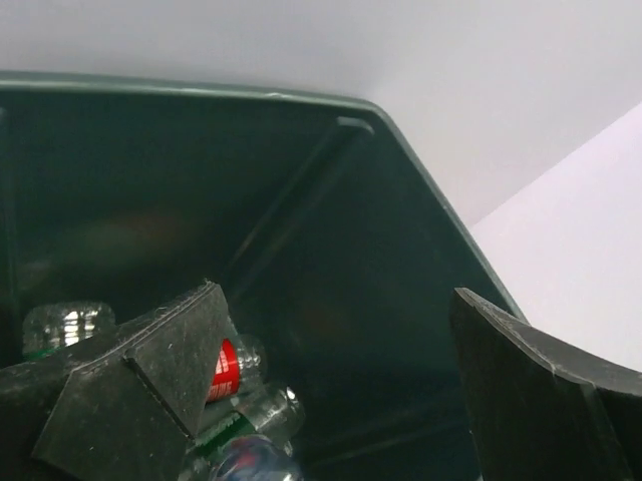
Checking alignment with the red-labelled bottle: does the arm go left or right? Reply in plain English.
The red-labelled bottle is positioned to the gripper's left.
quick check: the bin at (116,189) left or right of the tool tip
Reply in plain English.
The bin lies to the gripper's left.
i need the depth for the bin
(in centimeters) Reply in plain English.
The range from the camera to the bin is 28.6 cm.
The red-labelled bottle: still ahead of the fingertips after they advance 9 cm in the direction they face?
Yes
